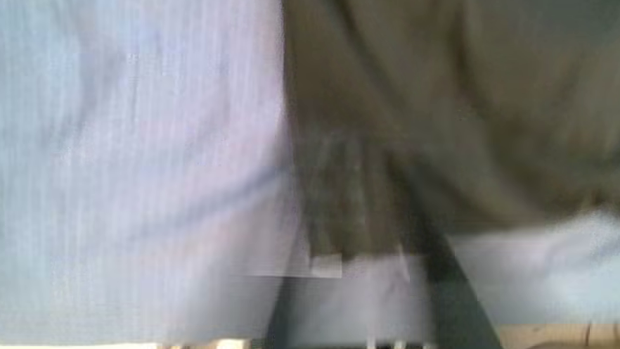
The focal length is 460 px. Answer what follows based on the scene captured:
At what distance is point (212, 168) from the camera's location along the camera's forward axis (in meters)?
0.275

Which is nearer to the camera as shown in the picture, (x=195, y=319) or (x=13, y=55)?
(x=13, y=55)

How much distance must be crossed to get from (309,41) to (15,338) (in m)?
0.287

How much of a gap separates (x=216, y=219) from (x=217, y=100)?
74 mm

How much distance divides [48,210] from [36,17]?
0.351 ft

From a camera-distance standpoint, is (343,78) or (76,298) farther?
(76,298)

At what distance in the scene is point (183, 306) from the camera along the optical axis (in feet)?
1.032

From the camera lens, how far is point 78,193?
0.875 ft

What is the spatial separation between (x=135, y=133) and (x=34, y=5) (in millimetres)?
80

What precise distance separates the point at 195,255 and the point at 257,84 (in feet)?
0.381

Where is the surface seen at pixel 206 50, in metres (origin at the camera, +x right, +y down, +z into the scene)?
(-0.058, -0.069, 0.254)

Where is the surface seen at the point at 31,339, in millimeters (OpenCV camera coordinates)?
(-192, 114, 325)

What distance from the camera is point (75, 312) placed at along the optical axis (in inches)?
12.11

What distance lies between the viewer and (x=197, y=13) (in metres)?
0.247

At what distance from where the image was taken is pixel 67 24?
0.237m

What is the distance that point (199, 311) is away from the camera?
0.320 meters

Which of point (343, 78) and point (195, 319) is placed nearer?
point (343, 78)

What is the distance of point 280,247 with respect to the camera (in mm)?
301

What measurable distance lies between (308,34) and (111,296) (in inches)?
8.19

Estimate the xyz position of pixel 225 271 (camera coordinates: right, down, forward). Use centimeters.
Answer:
(-5.6, 6.3, 30.6)

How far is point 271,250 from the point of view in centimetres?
30.7
